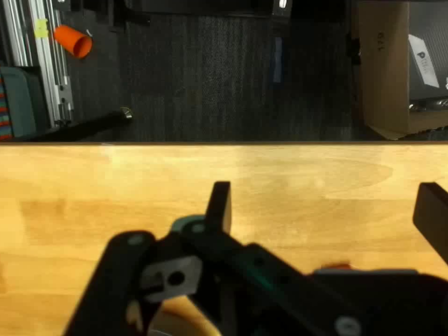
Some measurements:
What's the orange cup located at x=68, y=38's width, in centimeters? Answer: 7.0
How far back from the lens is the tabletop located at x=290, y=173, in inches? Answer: 16.9
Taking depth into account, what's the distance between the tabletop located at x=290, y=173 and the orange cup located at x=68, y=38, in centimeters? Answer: 95.2
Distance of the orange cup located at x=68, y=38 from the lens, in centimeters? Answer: 103.1
